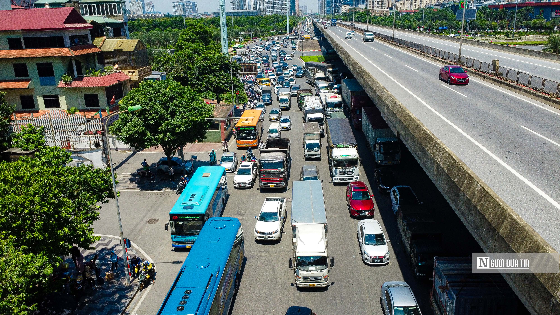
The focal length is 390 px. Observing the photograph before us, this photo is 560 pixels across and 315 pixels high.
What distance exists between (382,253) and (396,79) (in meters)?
17.6

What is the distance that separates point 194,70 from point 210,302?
46.2 metres

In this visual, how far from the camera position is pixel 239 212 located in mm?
26484

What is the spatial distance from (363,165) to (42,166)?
981 inches

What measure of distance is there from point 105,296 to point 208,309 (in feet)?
24.5

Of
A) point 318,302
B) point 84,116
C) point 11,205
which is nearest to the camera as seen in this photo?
point 11,205

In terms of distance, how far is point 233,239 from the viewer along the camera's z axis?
17734 mm

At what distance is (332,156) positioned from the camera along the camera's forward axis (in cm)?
2970

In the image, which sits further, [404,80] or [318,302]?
[404,80]

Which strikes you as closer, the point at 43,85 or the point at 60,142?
the point at 60,142

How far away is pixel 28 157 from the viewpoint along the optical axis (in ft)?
58.3

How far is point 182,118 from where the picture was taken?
29.6 m

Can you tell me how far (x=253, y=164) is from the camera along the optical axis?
32.3m

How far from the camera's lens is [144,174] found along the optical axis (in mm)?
33094

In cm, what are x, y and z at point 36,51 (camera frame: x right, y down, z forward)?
(-2627, -1148, 4197)

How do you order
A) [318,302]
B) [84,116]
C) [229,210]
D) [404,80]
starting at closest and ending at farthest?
[318,302]
[229,210]
[404,80]
[84,116]

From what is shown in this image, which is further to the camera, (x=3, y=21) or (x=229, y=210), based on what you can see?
(x=3, y=21)

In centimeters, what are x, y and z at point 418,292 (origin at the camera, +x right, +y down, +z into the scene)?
(631, 612, 1764)

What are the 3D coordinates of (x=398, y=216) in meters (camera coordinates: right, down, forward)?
(6.82, 3.40, 22.30)

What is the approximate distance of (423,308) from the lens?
1659 cm

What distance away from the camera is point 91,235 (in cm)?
1716

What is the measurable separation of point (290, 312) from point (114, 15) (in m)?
60.1

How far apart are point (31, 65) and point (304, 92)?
35.4 meters
